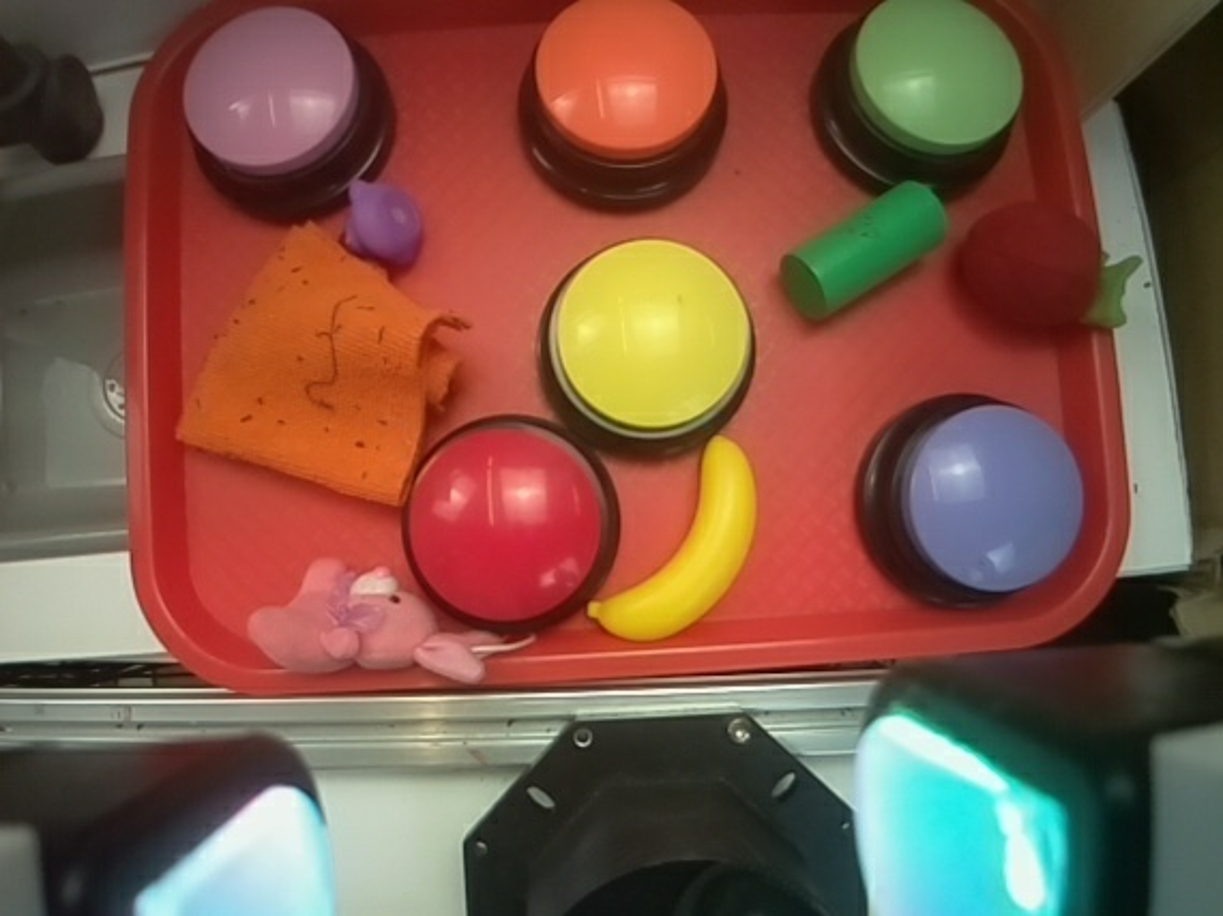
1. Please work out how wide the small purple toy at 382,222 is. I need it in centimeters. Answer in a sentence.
Side to side, the width of the small purple toy at 382,222 is about 3.1 cm.
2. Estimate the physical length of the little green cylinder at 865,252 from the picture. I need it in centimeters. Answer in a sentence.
From one end to the other, the little green cylinder at 865,252 is roughly 7.0 cm.
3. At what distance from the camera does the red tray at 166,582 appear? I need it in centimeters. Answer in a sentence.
Measured from the camera, the red tray at 166,582 is 28.0 cm away.
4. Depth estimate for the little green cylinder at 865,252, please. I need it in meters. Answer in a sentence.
From the lens, the little green cylinder at 865,252 is about 0.274 m away.
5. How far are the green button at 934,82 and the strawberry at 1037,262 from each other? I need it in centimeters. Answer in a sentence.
In the real scene, the green button at 934,82 and the strawberry at 1037,262 are separated by 8.5 cm, point to point.
